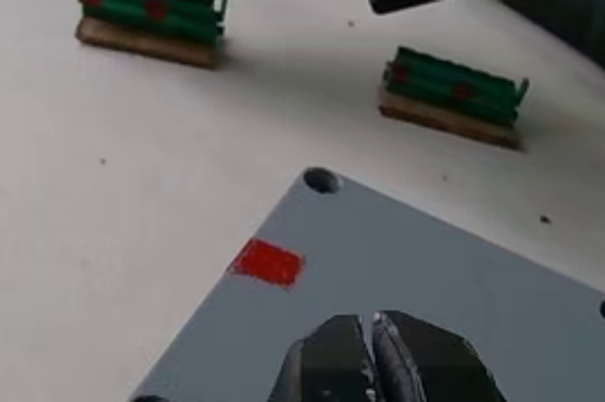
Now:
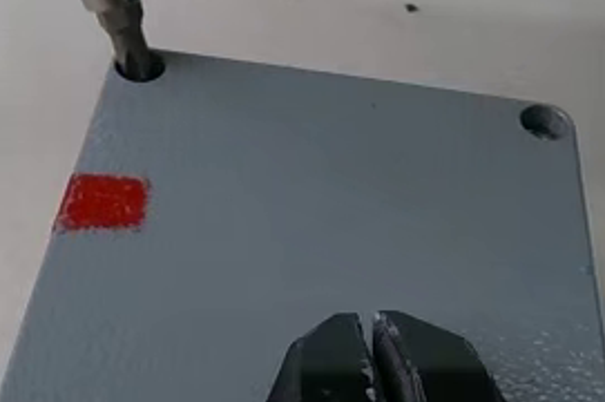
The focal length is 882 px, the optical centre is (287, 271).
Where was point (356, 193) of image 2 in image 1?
[454, 315]
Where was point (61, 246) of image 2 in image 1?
[230, 282]
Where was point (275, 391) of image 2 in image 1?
on the gripper
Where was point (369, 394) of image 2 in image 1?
on the gripper
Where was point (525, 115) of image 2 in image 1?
out of view
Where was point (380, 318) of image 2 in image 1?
on the gripper
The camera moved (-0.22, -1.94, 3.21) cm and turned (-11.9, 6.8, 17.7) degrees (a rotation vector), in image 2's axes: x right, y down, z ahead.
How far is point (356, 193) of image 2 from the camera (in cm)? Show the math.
Match in image 1: (454, 315)
Lens distortion: small
Corrected for the turn = (454, 315) rotated by (11.9, -6.8, -17.7) degrees = (328, 97)
Disparity in y = 97 - 193 = -96 px
Pixels from centre = 97 - 271 = -174 px
Depth = (focal length * move down - pixels from centre * move ahead) / disparity = (882 * (-1.94) - (-174) * 3.21) / (-96) = (-1711.08 - (-558.54)) / (-96) = -1152.54 / (-96) = 12.0 cm
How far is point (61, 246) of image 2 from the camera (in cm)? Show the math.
Match in image 1: (230, 282)
Lens distortion: small
Corrected for the turn = (230, 282) rotated by (11.9, -6.8, -17.7) degrees = (101, 132)
Disparity in y = 132 - 246 = -114 px
Pixels from centre = 132 - 271 = -139 px
Depth = (focal length * move down - pixels from centre * move ahead) / disparity = (882 * (-1.94) - (-139) * 3.21) / (-114) = (-1711.08 - (-446.19)) / (-114) = -1264.89 / (-114) = 11.1 cm
